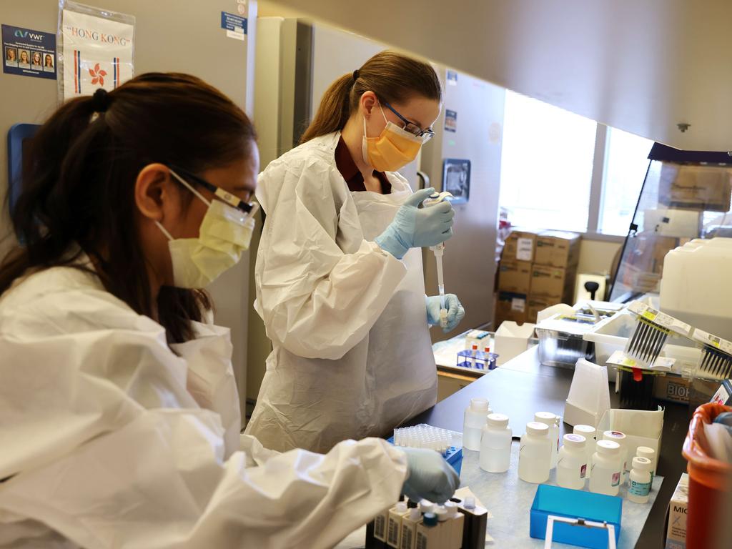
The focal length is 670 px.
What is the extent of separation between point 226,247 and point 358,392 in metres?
0.68

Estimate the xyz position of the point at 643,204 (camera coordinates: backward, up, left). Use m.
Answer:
(-3.10, 0.33, -1.29)

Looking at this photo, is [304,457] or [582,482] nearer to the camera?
[304,457]

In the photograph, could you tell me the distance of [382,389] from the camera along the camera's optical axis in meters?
1.66

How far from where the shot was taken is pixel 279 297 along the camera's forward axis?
148cm

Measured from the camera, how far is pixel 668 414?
68.9 inches

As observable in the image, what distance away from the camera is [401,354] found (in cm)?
170

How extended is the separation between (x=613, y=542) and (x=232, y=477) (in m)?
0.63

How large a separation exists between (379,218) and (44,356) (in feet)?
3.54

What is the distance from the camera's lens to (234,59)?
234 centimetres

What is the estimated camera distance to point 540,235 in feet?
16.4

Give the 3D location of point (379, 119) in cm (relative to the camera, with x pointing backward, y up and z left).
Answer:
(-165, 38, -3)

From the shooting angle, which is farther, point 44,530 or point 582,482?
point 582,482

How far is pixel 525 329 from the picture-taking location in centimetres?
282

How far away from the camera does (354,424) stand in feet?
5.22

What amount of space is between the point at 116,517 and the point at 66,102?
0.61m

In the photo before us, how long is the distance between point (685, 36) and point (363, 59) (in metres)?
2.73

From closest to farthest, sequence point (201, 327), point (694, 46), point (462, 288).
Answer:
point (694, 46) → point (201, 327) → point (462, 288)

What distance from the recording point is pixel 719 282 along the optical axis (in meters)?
1.79

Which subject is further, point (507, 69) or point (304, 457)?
point (304, 457)

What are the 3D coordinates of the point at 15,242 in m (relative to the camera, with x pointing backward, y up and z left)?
(-1.67, 0.08, 0.88)

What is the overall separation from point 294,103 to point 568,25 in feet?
8.09

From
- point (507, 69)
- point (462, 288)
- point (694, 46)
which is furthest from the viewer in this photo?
point (462, 288)
